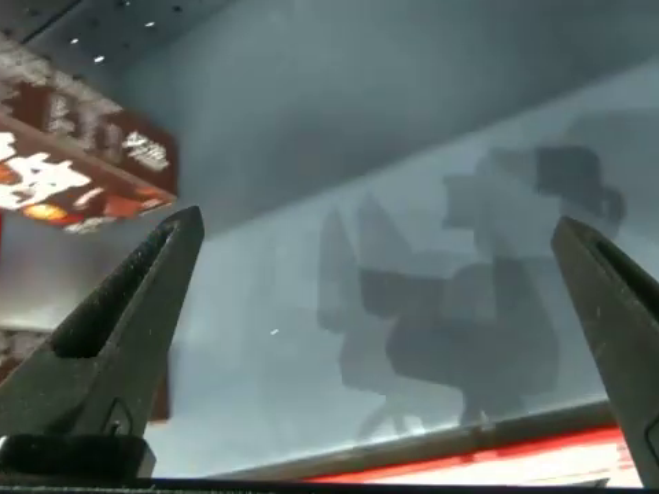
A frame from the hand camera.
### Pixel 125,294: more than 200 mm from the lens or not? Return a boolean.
false

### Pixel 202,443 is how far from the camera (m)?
That's 0.229 m.

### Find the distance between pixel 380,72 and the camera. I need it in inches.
Close to 9.6 in.

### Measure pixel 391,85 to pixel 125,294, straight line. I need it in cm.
Around 18.7 cm, point to point.

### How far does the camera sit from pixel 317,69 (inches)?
Close to 10.3 in.

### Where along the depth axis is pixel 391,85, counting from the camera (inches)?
The depth is 9.4 in.

